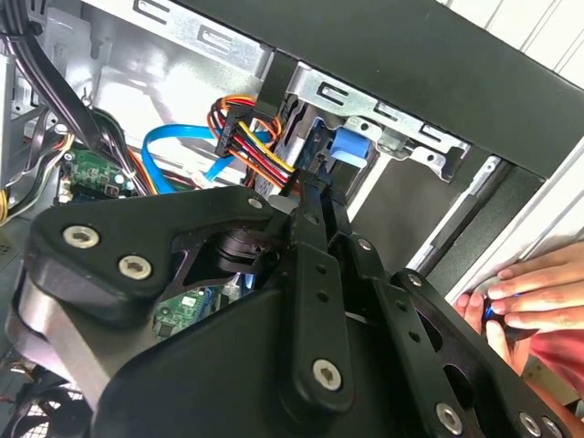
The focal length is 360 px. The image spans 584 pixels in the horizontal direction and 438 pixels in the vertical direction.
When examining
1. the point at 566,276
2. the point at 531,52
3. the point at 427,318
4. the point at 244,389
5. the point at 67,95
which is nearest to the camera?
the point at 244,389

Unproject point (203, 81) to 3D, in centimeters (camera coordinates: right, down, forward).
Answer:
(-7.1, -11.0, 29.3)

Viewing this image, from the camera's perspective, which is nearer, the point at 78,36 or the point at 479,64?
the point at 479,64

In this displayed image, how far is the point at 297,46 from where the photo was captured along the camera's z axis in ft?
0.415

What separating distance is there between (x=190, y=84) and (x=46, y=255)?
0.859 feet

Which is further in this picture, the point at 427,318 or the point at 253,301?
the point at 427,318

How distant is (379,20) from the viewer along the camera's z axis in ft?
0.405

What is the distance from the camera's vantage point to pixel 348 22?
0.123 m

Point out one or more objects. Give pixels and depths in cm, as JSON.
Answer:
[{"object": "disk", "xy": [351, 147], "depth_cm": 16.2}]

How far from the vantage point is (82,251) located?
0.065 metres

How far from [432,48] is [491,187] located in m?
0.071

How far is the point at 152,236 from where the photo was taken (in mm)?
77

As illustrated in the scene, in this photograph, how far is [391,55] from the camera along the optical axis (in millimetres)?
129

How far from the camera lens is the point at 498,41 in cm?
12.9

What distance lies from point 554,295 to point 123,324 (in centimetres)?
42.8

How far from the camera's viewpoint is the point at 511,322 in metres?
0.390

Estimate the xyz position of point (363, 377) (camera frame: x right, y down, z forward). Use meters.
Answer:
(0.015, 0.033, 0.075)

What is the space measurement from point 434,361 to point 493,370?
24 millimetres
